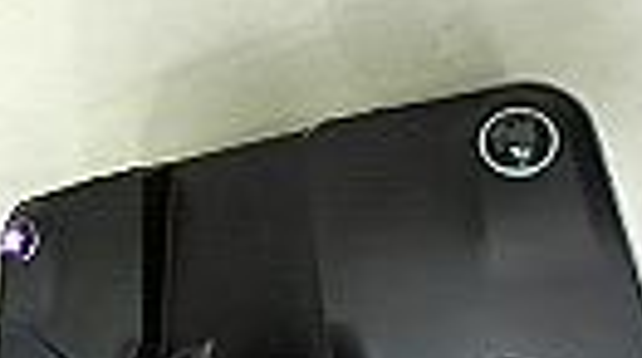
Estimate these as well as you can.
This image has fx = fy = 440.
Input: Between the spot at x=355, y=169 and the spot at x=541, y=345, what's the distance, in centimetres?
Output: 19.0 centimetres
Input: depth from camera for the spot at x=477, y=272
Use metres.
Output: 0.348 metres
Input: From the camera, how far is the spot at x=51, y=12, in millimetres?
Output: 909 millimetres
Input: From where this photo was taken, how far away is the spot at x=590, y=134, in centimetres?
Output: 34.1 centimetres
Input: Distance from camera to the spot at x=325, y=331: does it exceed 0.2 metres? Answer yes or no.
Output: yes
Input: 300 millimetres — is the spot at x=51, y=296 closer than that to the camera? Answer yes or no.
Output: no
